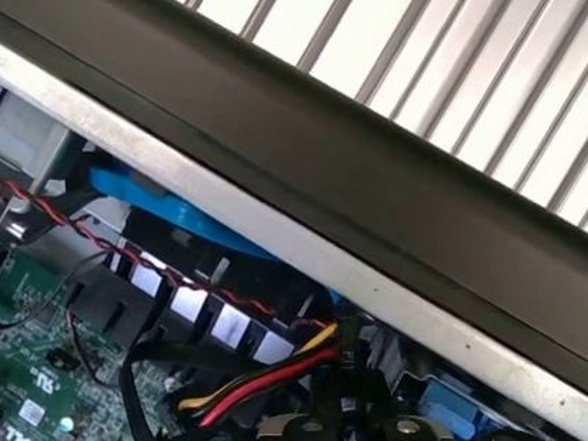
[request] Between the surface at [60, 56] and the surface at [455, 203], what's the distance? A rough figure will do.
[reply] 12 cm.
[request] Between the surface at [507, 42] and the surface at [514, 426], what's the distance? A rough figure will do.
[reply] 24 cm.
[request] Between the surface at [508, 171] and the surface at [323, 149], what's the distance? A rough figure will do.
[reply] 20 cm.
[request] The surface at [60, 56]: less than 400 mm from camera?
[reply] Yes.
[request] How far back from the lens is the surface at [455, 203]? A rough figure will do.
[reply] 15 cm.
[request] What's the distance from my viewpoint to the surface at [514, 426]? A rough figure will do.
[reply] 16 cm.
